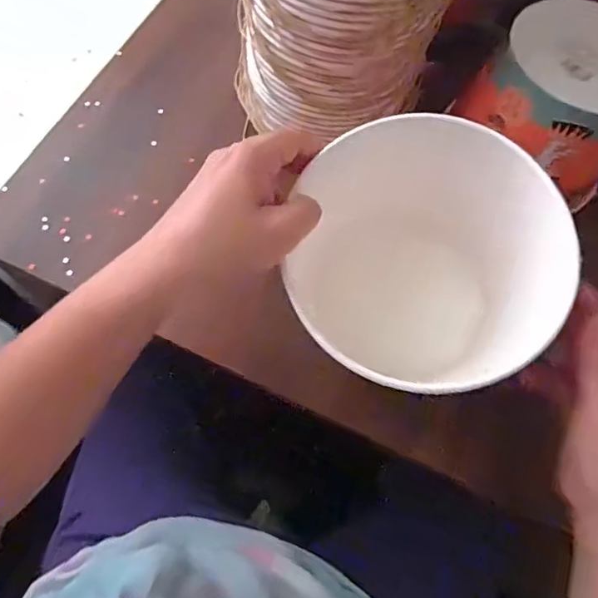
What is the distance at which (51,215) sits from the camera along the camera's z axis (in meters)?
0.456

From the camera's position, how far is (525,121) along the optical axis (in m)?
0.410

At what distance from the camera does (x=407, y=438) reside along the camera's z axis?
1.464 ft

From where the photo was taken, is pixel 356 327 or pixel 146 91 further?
pixel 146 91

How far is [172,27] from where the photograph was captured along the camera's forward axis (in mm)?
544

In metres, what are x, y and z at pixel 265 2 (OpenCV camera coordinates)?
(-0.026, -0.230, 0.360)

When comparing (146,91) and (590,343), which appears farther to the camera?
(146,91)

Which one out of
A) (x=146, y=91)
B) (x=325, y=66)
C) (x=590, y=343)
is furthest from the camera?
(x=146, y=91)

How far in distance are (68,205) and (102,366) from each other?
23.6 cm

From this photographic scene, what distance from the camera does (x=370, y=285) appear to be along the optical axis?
0.416 m

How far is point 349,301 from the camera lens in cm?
41.8

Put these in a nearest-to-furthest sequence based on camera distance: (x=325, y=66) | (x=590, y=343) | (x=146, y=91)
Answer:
(x=590, y=343)
(x=325, y=66)
(x=146, y=91)

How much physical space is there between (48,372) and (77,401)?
0.025m

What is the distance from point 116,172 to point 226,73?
167mm

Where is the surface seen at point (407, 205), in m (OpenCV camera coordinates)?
(0.086, -0.080, 0.409)

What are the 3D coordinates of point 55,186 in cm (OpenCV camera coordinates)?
(-23.3, -11.1, 46.5)

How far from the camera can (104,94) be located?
0.507 metres

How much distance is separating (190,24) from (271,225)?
1.313 feet

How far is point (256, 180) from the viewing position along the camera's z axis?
10.58 inches

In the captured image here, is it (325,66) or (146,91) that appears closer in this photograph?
(325,66)

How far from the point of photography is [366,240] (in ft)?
1.368

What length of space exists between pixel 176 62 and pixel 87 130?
124mm
